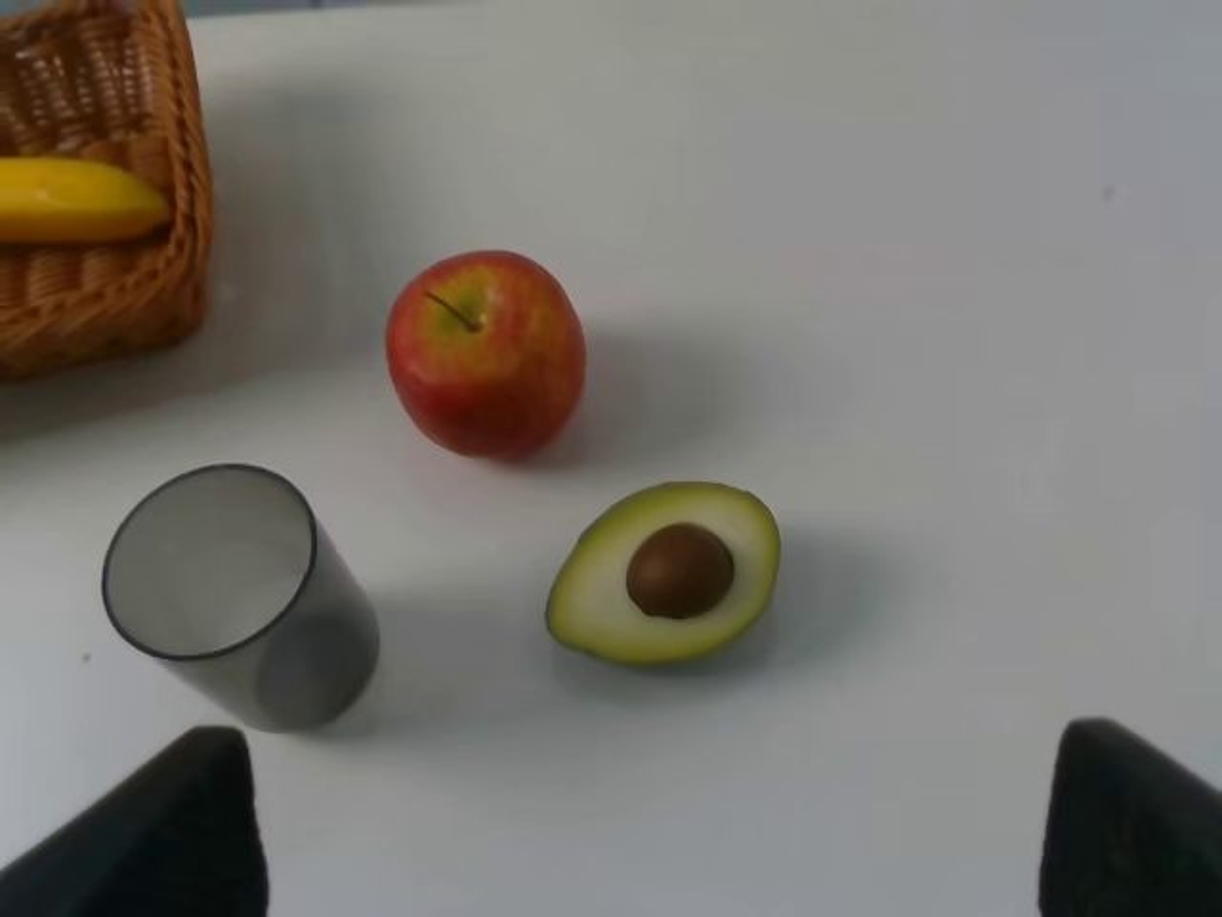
> Looking at the picture, what's the actual width of the brown pit at pixel (667,574)? Give it in mm.
39 mm.
> Can I get the width of the red apple at pixel (485,354)? Give it in mm.
78 mm.
> What's the length of the vector from the red apple at pixel (485,354) to the grey translucent cup at pixel (237,593)? Give it in mm.
130 mm.
> What's the depth to the grey translucent cup at pixel (237,593)? Give it in mm.
441 mm.
